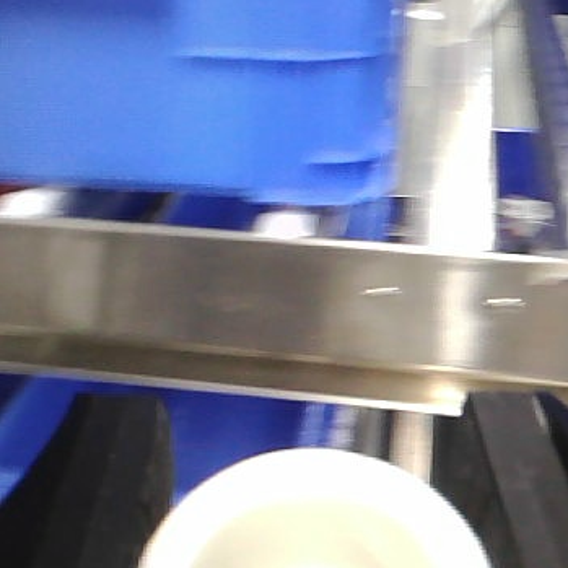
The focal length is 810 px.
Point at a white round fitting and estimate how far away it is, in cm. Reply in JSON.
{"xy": [319, 534], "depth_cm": 10.7}
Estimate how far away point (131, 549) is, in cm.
8.7
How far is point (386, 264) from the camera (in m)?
0.40
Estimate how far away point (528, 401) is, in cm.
11.0
